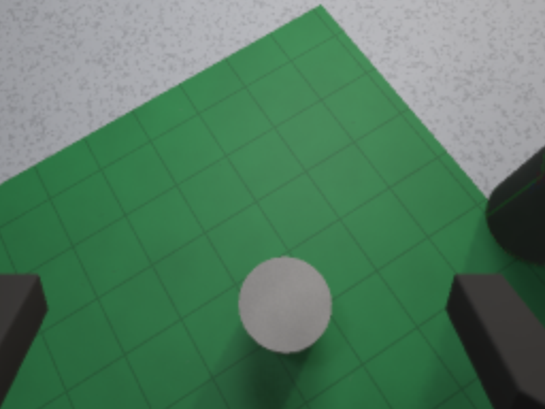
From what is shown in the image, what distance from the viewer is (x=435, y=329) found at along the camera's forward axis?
0.901 ft

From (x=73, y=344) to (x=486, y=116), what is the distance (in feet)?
0.93

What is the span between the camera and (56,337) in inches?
10.98

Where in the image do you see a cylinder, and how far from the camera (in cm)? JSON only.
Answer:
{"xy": [284, 305], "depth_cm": 21.9}

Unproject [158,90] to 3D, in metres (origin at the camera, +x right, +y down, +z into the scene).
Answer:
(-0.078, -0.078, 0.326)

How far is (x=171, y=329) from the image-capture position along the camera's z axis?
0.914 feet

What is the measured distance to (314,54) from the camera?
0.33 metres

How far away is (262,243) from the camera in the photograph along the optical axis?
291 mm

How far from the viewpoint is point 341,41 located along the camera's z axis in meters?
0.33

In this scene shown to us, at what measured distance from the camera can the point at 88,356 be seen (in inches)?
10.84

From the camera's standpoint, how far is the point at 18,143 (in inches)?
12.48

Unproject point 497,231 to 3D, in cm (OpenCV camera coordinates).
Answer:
(12.3, 1.4, 27.7)
